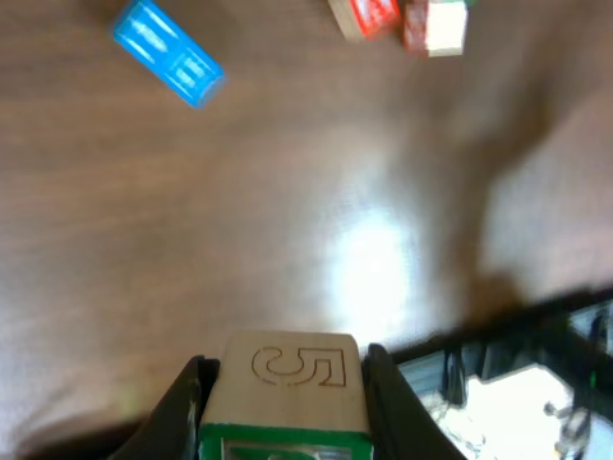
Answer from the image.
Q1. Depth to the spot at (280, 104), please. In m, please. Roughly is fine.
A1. 0.31 meters.

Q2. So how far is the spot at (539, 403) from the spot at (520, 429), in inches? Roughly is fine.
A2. approx 2 inches

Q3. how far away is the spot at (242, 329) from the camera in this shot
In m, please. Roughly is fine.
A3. Close to 0.38 meters.

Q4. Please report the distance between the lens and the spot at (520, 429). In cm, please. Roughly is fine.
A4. Approximately 61 centimeters.

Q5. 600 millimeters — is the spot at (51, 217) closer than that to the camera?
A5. yes

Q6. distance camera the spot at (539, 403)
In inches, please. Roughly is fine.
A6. Looks like 24 inches.

